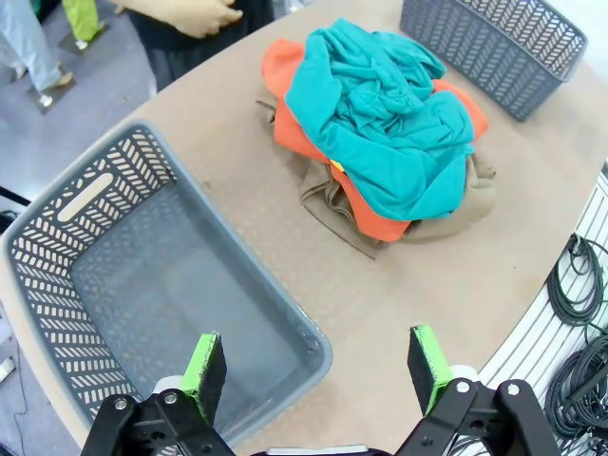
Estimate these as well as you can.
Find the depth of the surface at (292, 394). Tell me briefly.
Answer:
I'd say 9.5 inches.
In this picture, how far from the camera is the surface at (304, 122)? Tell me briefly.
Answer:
About 13.1 inches.
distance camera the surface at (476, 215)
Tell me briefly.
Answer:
Around 14.3 inches.
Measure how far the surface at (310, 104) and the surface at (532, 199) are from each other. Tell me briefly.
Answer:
Approximately 14.0 inches.
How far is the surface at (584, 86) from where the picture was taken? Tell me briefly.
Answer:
About 20.0 inches from the camera.
